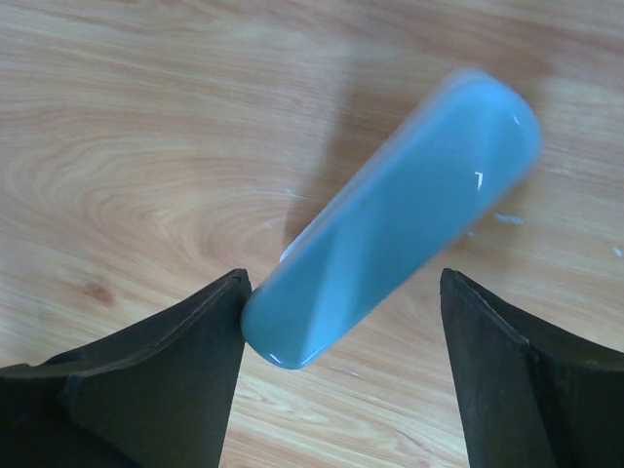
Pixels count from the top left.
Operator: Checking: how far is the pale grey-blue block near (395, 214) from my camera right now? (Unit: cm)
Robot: It's about 10.9cm away.
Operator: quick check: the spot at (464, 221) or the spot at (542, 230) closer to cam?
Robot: Closer: the spot at (464, 221)
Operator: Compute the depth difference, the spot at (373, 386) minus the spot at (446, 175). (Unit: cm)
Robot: Approximately 9.1cm.
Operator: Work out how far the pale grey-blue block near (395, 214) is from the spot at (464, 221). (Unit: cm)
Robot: Straight line: 1.8cm.
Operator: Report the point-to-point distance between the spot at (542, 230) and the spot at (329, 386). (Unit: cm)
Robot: Straight line: 12.1cm.
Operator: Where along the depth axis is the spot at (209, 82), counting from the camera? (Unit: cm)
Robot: Depth: 15.4cm.
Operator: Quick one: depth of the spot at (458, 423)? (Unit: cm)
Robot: Maybe 18.7cm.
